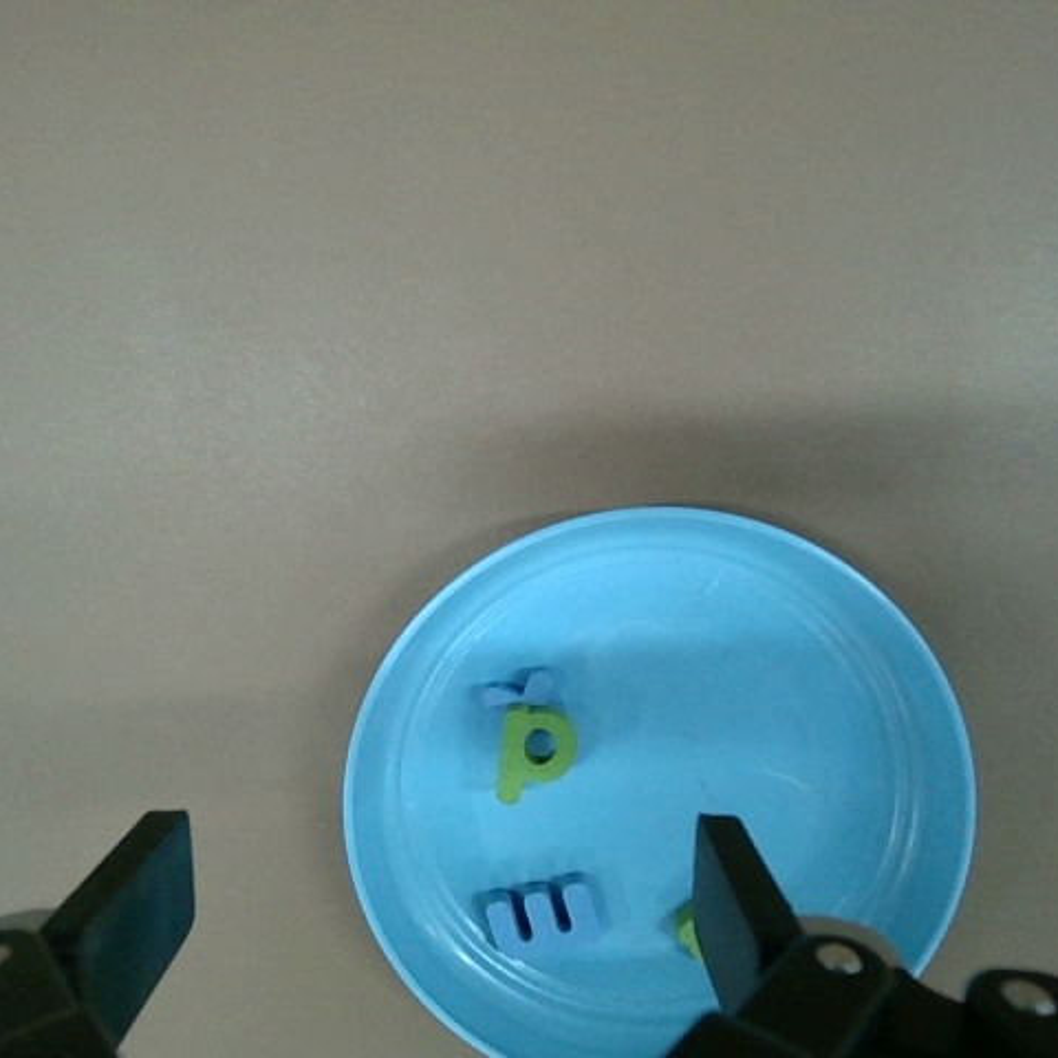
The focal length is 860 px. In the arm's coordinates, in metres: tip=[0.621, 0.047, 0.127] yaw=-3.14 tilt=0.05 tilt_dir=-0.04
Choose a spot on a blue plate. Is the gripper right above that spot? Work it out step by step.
Blue plate: at (726, 671)
Where the gripper would land: (484, 693)
Gap right in the picture ≈ 0.081 m
Gap up in the picture ≈ 0.006 m
Picture right, in the arm's axes = (cos(yaw), sin(yaw)) = (cos(-3.14), sin(-3.14)) = (-1.000, -0.002)
Picture up, in the arm's axes = (-sin(yaw), cos(yaw)) = (0.002, -1.000)
Move = gap right * picture right + gap up * picture up = 0.081 * (-1.000, -0.002) + 0.006 * (0.002, -1.000) = (-0.081, -0.006) m
New position = tip + move = (0.621, 0.047) + (-0.081, -0.006) = (0.540, 0.041) m
Distance to move = sqrt((-0.081)^2 + (-0.006)^2) = 0.081 m
Lined up (within 0.02 m)? 0.081 >= 0.02, so no
